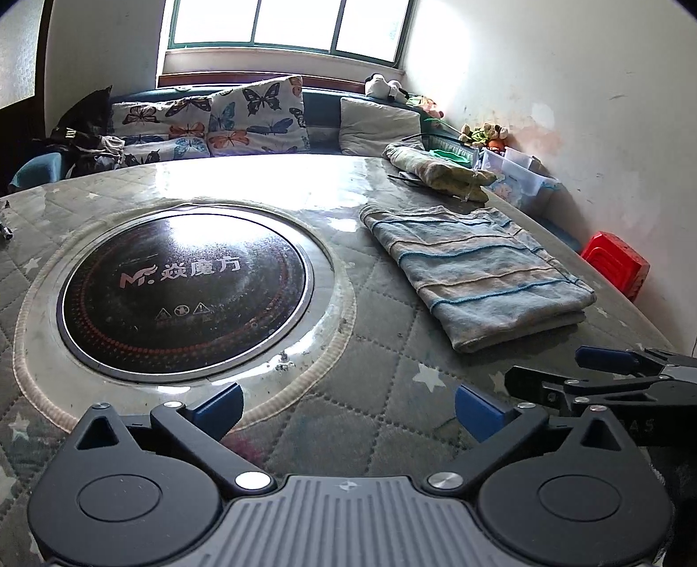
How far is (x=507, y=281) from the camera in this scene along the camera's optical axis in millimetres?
290

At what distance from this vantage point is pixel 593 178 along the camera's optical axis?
132.5 centimetres

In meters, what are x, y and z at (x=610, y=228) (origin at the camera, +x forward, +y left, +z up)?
(1.287, -1.351, 0.310)

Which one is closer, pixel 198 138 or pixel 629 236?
pixel 629 236

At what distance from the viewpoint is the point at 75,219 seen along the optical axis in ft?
0.980

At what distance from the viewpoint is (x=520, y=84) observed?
1.599 meters

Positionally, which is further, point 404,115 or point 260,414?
point 404,115

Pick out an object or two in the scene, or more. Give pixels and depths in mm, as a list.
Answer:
- round black cooktop (188, 291): 240 mm

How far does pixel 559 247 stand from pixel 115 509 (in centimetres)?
63.2

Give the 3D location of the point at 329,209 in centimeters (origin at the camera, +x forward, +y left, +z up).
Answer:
(40.1, 2.4, 9.2)

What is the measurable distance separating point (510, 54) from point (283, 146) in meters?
1.618

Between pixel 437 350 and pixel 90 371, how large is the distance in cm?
24.6

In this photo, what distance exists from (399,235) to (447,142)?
2.098 m

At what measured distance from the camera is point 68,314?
0.627 feet

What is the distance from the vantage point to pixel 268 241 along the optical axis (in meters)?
0.322

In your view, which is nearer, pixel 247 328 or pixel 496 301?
pixel 247 328

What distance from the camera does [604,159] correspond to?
4.050ft

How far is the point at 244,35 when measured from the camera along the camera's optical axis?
2.019 metres
